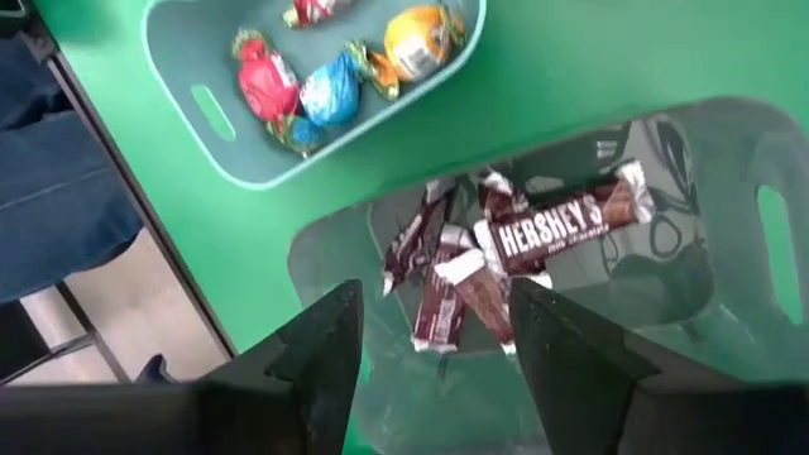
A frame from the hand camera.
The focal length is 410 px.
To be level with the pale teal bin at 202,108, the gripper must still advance 14 cm.
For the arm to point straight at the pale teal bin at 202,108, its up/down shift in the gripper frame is 4 cm up.
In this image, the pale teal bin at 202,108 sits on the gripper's left.
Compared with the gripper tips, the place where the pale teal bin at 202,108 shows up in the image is higher.
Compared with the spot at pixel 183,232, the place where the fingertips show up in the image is lower.
